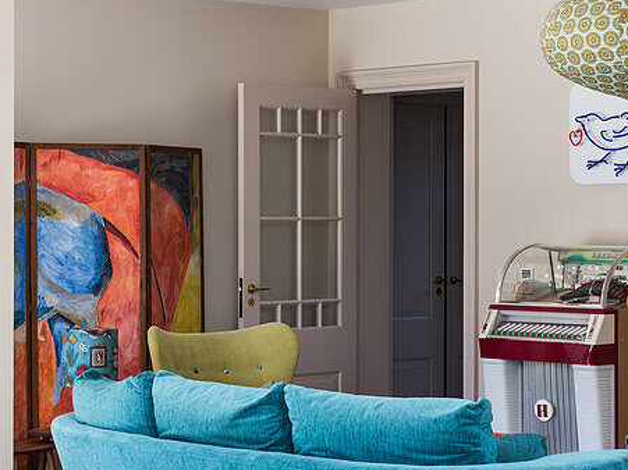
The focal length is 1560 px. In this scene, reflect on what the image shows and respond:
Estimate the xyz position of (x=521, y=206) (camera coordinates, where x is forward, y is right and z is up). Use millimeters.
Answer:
(8357, 1099, 152)

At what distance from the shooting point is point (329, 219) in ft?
29.3

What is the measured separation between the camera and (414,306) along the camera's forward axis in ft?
32.3

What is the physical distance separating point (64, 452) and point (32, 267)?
2935mm

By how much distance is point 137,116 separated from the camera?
8282 millimetres

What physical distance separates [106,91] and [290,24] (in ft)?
4.52

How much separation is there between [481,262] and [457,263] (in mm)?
1686

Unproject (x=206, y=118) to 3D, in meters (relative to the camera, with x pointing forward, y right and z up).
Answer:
(8.62, -0.60, 0.65)

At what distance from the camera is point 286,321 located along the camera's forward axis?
8799mm

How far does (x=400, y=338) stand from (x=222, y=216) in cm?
169

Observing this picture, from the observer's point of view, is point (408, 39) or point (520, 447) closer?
point (520, 447)

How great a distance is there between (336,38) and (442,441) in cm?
546

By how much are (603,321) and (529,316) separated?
44 cm

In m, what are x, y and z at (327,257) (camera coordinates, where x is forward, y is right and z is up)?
(9.01, 0.08, -0.13)

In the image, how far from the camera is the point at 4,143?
229 inches

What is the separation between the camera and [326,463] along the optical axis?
4.08m

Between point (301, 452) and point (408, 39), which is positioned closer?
point (301, 452)

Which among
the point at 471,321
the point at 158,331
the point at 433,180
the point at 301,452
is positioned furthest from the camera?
the point at 433,180

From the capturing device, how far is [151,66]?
8.36m

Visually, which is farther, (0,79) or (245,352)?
(245,352)

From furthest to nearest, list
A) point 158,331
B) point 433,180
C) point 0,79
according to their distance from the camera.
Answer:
point 433,180, point 158,331, point 0,79

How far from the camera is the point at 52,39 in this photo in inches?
313

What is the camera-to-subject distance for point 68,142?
7.96 m
